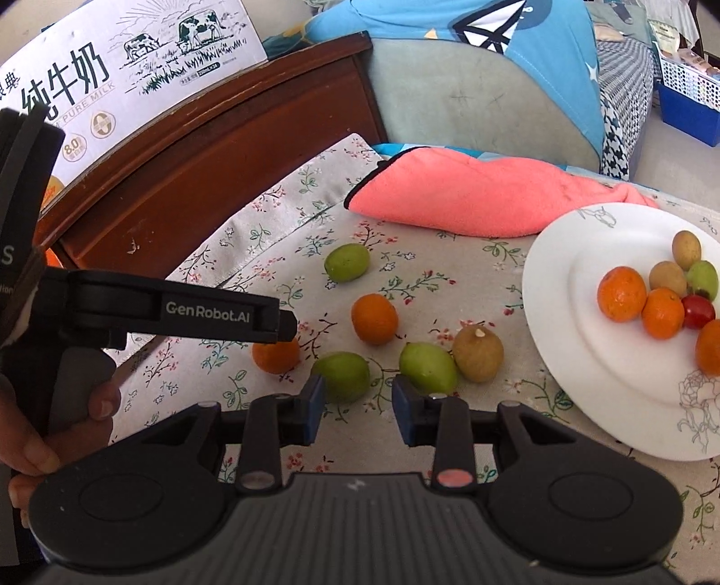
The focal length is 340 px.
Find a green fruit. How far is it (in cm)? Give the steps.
Position in the image: (428, 366)
Edge pixels: (399, 368), (456, 368)
Apparent size = 456 − 399 = 57 px
Actual size ≈ 3.0 cm
Depth = focal length × actual size / apparent size = 340 × 3.0 / 57 = 17.9 cm
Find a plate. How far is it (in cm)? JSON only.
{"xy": [621, 386], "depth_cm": 13.1}
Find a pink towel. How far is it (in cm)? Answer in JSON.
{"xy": [446, 190], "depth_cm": 27.5}
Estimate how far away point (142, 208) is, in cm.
29.3
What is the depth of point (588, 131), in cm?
26.4
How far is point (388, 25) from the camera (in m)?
0.33
